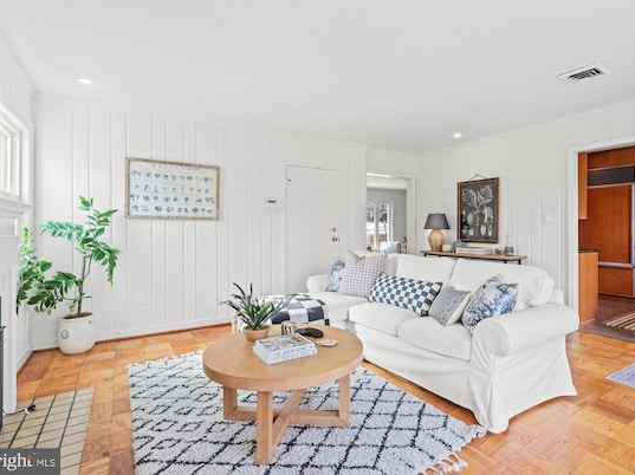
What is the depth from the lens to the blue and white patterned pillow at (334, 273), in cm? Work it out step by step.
Edges: (340, 259), (331, 291)
Actual span parallel to the image plane ≈ 35.0 cm
Apparent span = √((340 − 331)² + (291 − 259)²) = 33 px
Focal length ≈ 370 px
Distance from the camera = focal length × actual span / apparent span = 370 × 35.0 / 33 = 392.4 cm
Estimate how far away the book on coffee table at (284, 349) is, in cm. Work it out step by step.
Edges: (255, 354), (313, 341)
Actual span parallel to the image plane ≈ 31.2 cm
Apparent span = √((313 − 255)² + (354 − 341)²) = 59 px
Distance from the camera = focal length × actual span / apparent span = 370 × 31.2 / 59 = 195.7 cm
